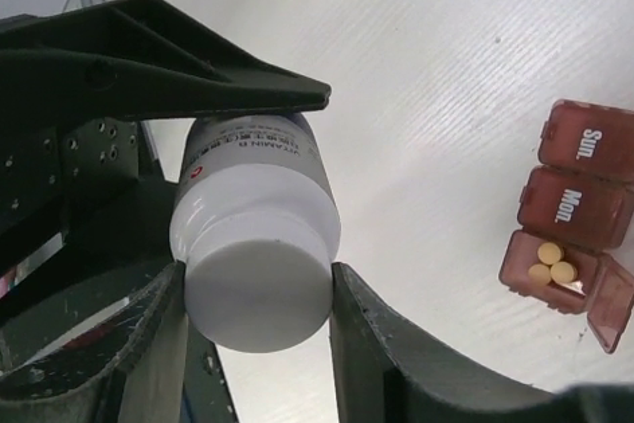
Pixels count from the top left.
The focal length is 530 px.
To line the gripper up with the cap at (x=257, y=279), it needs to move 1 millimetre to the left.
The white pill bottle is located 27 millimetres from the end effector's fingertips.
